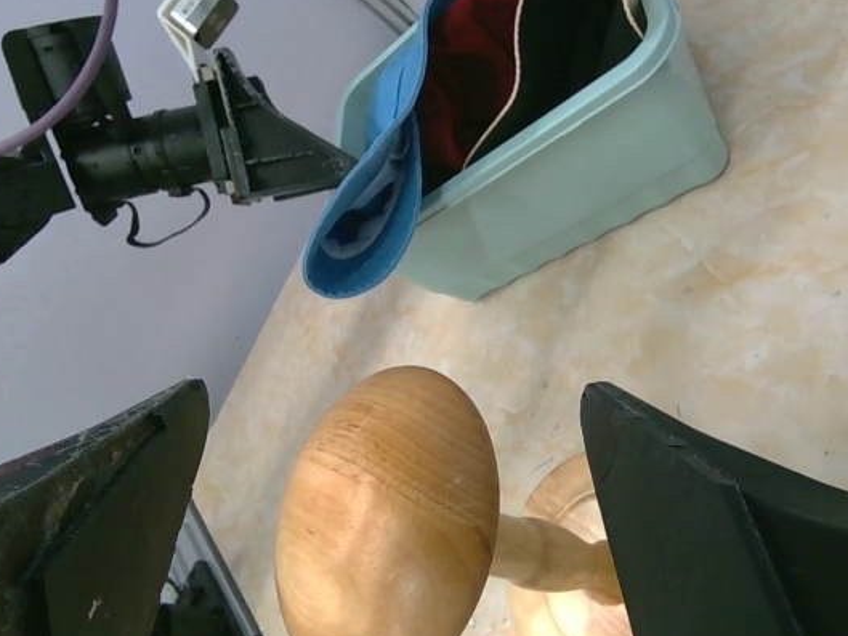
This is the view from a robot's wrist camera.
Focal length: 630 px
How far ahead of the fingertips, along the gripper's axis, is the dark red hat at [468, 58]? Approx. 29 cm
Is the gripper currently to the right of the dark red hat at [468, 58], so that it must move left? No
